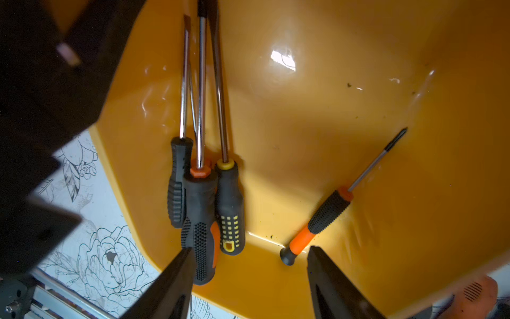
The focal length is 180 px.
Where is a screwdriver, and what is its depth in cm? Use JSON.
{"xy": [335, 204], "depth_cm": 13.3}
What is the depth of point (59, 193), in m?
0.224
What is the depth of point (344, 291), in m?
0.064
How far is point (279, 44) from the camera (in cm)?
10.3
